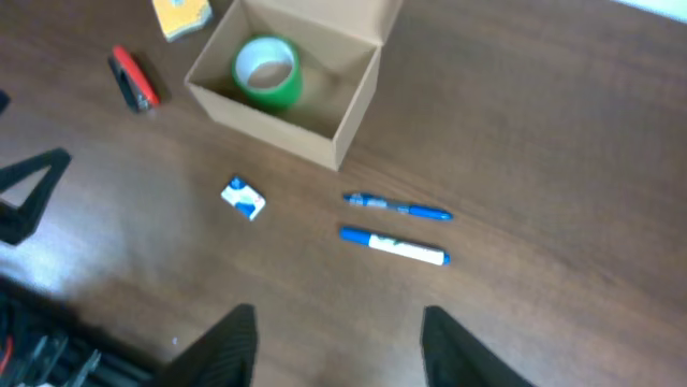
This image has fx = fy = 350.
Operator: Out of the cardboard box located at (337, 30) and the tape roll located at (265, 68), which is closer in?
Robot: It looks like the cardboard box is nearer.
Operator: Before I do anything, I need to know how wide the red stapler located at (142, 98) is.
Robot: Probably around 3.9 cm.
Operator: Report the depth value at the red stapler located at (142, 98).
Robot: It's 49.3 cm away.
